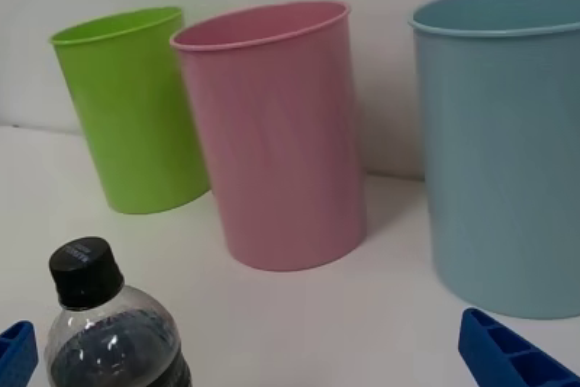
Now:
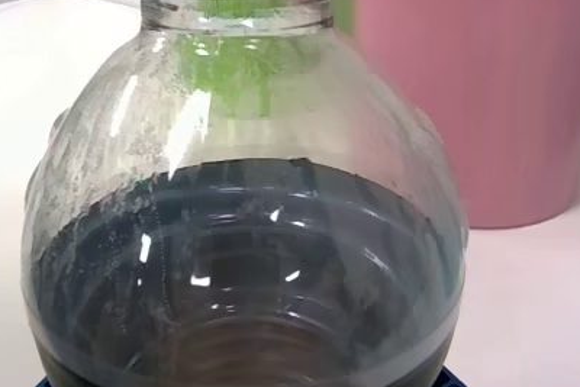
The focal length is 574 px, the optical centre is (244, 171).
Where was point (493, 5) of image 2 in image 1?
[267, 143]
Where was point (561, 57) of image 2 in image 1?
[315, 163]
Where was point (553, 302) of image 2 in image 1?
[337, 306]
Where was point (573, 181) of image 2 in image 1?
[354, 228]
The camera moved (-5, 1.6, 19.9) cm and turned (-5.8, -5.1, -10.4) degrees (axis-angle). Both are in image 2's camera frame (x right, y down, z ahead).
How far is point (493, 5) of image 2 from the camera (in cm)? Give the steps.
Same point in image 1: (267, 143)
Lens distortion: small
With the camera's turn undone = (267, 143) rotated by (5.8, 5.1, 10.4) degrees = (329, 93)
Parallax in x = 329 - 493 = -164 px
Pixels from centre = 329 - 244 = 85 px
Depth = (focal length · move right - pixels from centre · move ahead) / parallax = (574 · (-5) - 85 · 19.9) / (-164) = (-2870 - 1691.5) / (-164) = -4561.5 / (-164) = 27.8 cm
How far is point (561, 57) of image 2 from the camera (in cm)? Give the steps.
Same point in image 1: (315, 163)
Lens distortion: small
With the camera's turn undone = (315, 163) rotated by (5.8, 5.1, 10.4) degrees = (374, 122)
Parallax in x = 374 - 561 = -187 px
Pixels from centre = 374 - 244 = 130 px
Depth = (focal length · move right - pixels from centre · move ahead) / parallax = (574 · (-5) - 130 · 19.9) / (-187) = (-2870 - 2587) / (-187) = -5457 / (-187) = 29.2 cm
